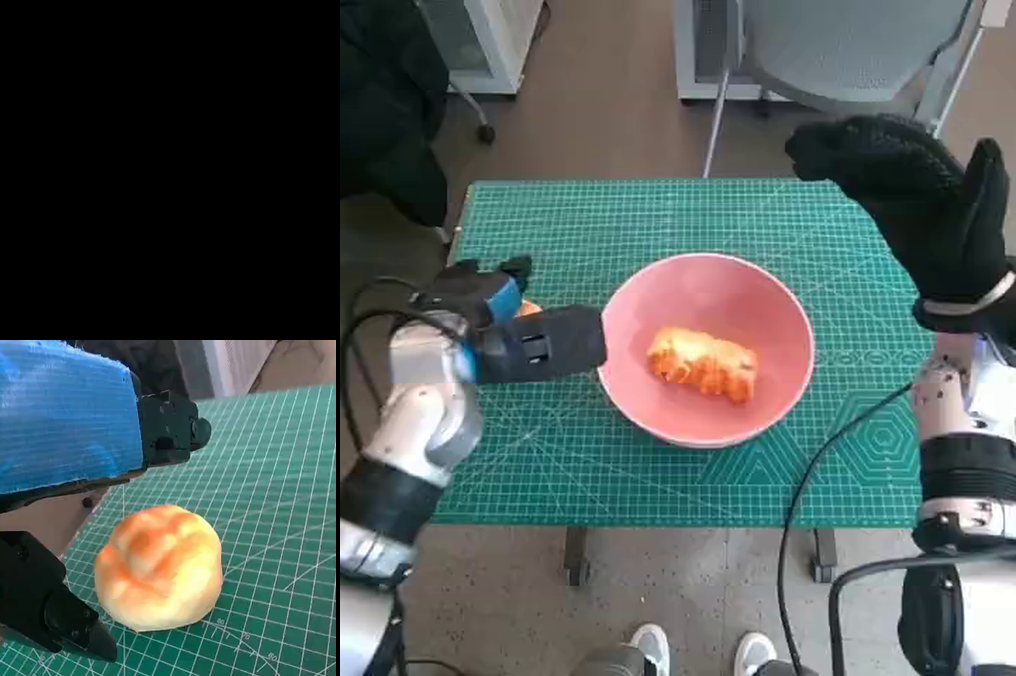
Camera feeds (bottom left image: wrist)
Input: width check, the round orange bun @ (158,566) vs 7 inches: is it wider
(Y/N)
Output: N
